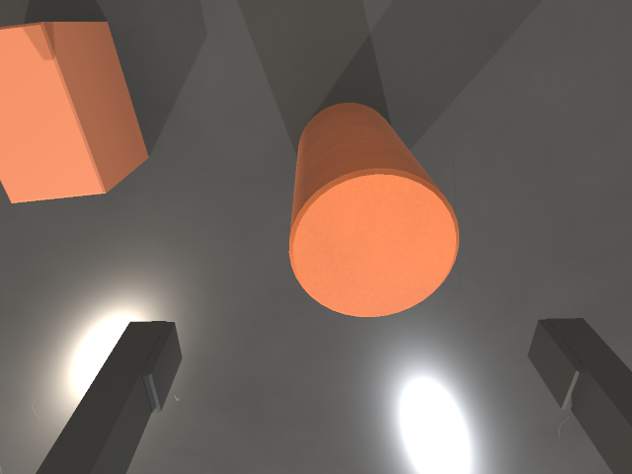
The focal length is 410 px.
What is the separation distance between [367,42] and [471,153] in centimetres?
6.2

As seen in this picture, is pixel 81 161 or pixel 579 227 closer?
pixel 81 161

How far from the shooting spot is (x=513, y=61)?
0.506 ft

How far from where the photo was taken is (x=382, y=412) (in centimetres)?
24.3

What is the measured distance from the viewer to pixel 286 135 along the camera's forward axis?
166 millimetres

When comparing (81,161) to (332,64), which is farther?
(332,64)

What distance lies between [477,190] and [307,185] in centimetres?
10.7

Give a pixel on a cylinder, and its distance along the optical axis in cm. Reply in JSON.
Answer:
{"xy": [366, 216], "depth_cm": 9.2}

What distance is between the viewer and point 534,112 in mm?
163

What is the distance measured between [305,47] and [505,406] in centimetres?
22.5

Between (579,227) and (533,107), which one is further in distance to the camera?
(579,227)

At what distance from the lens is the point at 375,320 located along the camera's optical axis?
0.692 feet

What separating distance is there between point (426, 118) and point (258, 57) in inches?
2.72

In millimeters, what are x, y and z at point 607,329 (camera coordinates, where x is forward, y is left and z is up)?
(215, -154, -49)

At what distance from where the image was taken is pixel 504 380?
0.232 meters

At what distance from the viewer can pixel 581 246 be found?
0.192m

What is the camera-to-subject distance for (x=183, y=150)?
0.168 m

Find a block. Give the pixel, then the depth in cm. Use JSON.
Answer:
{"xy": [64, 112], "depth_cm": 12.1}

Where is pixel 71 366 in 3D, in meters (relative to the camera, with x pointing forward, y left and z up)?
(0.223, 0.133, -0.071)
